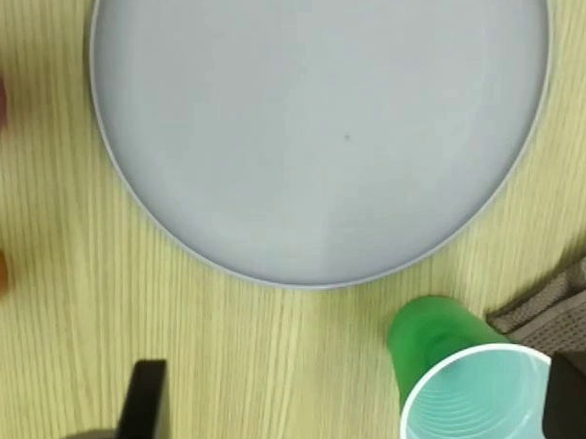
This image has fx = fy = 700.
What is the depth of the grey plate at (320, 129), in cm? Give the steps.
True size ≈ 26.2 cm
Edges: (99, 128), (534, 128)
Apparent size = 534 - 99 = 435 px
Distance = focal length × true size / apparent size = 700 × 26.2 / 435 = 42.2 cm
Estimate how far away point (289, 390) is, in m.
0.495
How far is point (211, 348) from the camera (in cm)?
48.3
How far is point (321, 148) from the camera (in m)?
0.434
